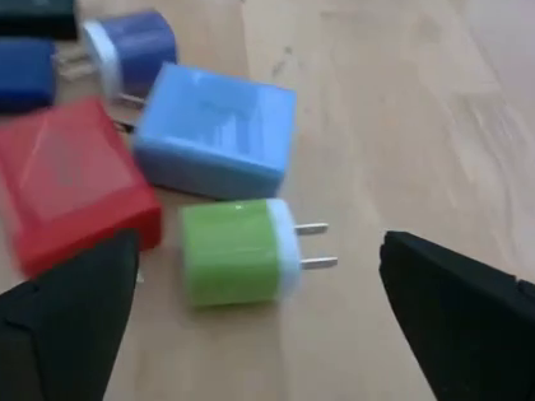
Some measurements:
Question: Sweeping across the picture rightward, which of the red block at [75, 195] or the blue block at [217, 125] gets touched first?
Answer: the red block

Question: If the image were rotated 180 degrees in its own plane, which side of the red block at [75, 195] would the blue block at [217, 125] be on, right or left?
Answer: left

